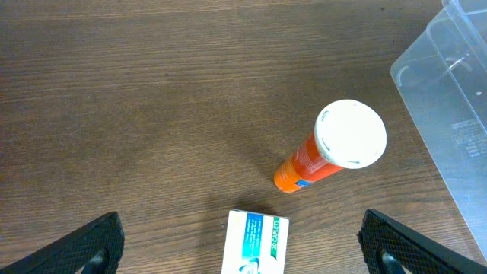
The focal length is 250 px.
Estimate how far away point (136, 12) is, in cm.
30.6
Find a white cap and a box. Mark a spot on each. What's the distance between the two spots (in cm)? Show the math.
White cap: at (351, 136), depth: about 11.7 cm
Box: at (256, 242), depth: about 19.9 cm
Difference in the image plane: about 9.4 cm
Depth difference = 19.9 - 11.7 = 8.2 cm
Total distance = sqrt(difference in the image plane^2 + depth difference^2) = sqrt(9.4^2 + 8.2^2) = 12.5 cm
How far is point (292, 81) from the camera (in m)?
0.284
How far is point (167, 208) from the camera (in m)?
0.231
